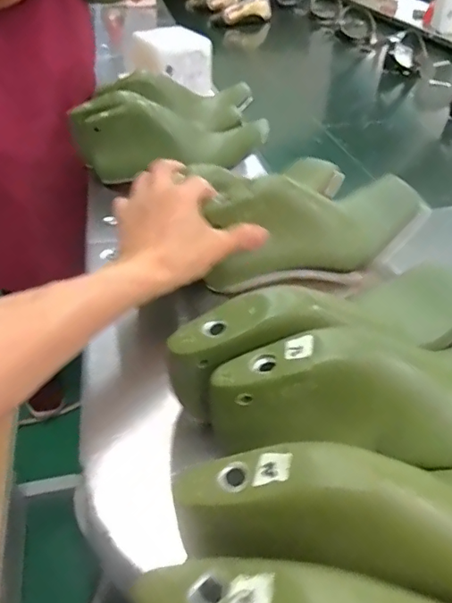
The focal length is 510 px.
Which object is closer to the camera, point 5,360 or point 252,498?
point 252,498

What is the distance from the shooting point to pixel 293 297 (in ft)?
1.10

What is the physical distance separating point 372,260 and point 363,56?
123.7 cm

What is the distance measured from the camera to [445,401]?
30.6 cm

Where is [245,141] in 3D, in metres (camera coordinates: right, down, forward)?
(0.024, -0.203, 0.641)

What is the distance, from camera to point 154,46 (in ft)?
2.89

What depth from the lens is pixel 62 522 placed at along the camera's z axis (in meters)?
1.00

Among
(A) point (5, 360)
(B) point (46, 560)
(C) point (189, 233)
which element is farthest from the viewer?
(B) point (46, 560)

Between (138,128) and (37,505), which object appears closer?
(138,128)

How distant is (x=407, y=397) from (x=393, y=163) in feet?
4.98

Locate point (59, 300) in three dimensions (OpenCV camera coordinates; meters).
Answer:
(-0.106, -0.001, 0.321)

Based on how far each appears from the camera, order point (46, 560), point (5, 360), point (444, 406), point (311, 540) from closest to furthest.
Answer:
1. point (311, 540)
2. point (5, 360)
3. point (444, 406)
4. point (46, 560)

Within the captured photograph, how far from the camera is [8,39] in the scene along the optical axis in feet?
2.98

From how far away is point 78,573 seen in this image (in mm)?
964

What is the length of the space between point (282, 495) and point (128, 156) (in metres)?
0.53

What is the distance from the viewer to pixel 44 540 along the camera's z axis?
981 millimetres

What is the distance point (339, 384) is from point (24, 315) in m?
0.19

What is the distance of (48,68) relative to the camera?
0.95 m

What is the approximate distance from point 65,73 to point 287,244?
72.1 cm

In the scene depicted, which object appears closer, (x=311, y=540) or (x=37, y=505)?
(x=311, y=540)

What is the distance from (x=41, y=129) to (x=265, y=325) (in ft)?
2.91

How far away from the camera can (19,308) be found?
0.30 metres

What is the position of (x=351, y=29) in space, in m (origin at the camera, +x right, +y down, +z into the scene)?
(0.393, -0.854, 1.592)
